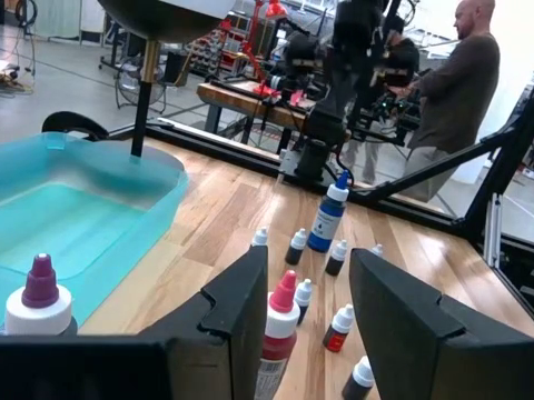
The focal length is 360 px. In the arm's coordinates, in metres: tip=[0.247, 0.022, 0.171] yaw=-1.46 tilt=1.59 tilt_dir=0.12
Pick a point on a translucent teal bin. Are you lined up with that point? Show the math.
Translucent teal bin: pixel (59, 217)
Where the gripper would land if lowered vertically: below the image
Gap right in the image ≈ -0.235 m
Gap up in the image ≈ 0.292 m
Image right, in the arm's axes = (cos(yaw), sin(yaw)) = (cos(-1.46), sin(-1.46)) = (0.111, -0.994)
Image up, in the arm's axes = (-sin(yaw), cos(yaw)) = (0.994, 0.111)
Move = gap right * image right + gap up * image up = -0.235 * (0.111, -0.994) + 0.292 * (0.994, 0.111) = (0.264, 0.266) m
Target = tip + move = (0.247, 0.022) + (0.264, 0.266) = (0.511, 0.288) m
Distance to move = sqrt(0.264^2 + 0.266^2) = 0.375 m
Lined up (within 0.02 m)? 0.375 >= 0.02, so no
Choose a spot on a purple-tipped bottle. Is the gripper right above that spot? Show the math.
Purple-tipped bottle: pixel (39, 302)
Where the gripper would land if lowered vertically: below the image
Gap right in the image ≈ -0.108 m
Gap up in the image ≈ 0.048 m
Image right, in the arm's axes = (cos(yaw), sin(yaw)) = (cos(-1.46), sin(-1.46)) = (0.111, -0.994)
Image up, in the arm's axes = (-sin(yaw), cos(yaw)) = (0.994, 0.111)
Move = gap right * image right + gap up * image up = -0.108 * (0.111, -0.994) + 0.048 * (0.994, 0.111) = (0.036, 0.113) m
Target = tip + move = (0.247, 0.022) + (0.036, 0.113) = (0.283, 0.135) m
Distance to move = sqrt(0.036^2 + 0.113^2) = 0.119 m
Lined up (within 0.02 m)? 0.119 >= 0.02, so no
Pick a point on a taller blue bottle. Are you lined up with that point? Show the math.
Taller blue bottle: pixel (333, 217)
Where the gripper would land if lowered vertically: below the image
Gap right in the image ≈ 0.091 m
Gap up in the image ≈ 0.371 m
Image right, in the arm's axes = (cos(yaw), sin(yaw)) = (cos(-1.46), sin(-1.46)) = (0.111, -0.994)
Image up, in the arm's axes = (-sin(yaw), cos(yaw)) = (0.994, 0.111)
Move = gap right * image right + gap up * image up = 0.091 * (0.111, -0.994) + 0.371 * (0.994, 0.111) = (0.379, -0.049) m
Target = tip + move = (0.247, 0.022) + (0.379, -0.049) = (0.626, -0.027) m
Distance to move = sqrt(0.379^2 + (-0.049)^2) = 0.382 m
Lined up (within 0.02 m)? 0.382 >= 0.02, so no
